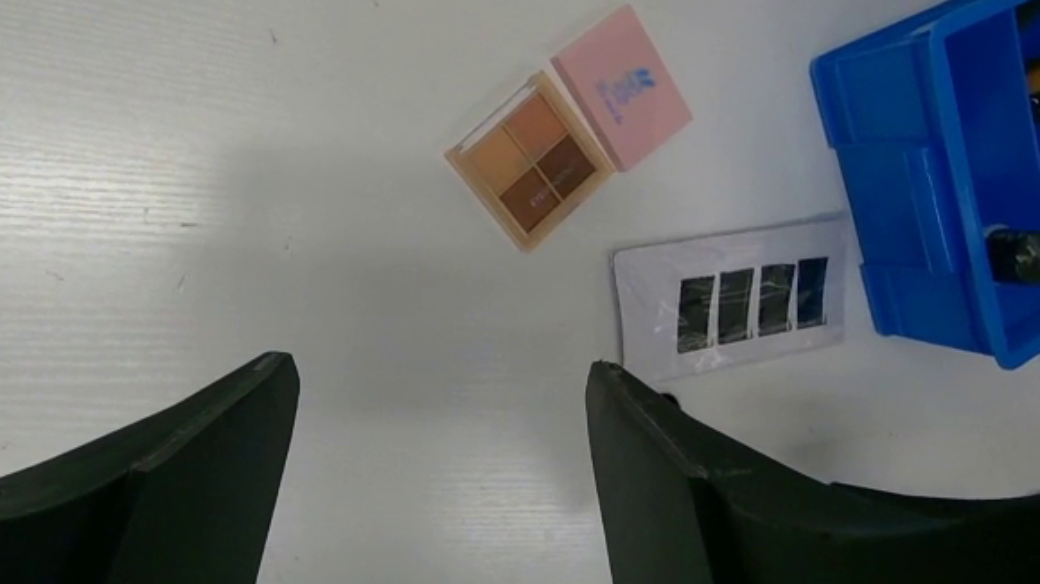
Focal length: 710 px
Would you mind estimating how wide the grey strip palette is? -> around 8 cm
Using depth, how far is the pink lid @ column 624, row 85 from the grey strip palette @ column 735, row 299? -> around 15 cm
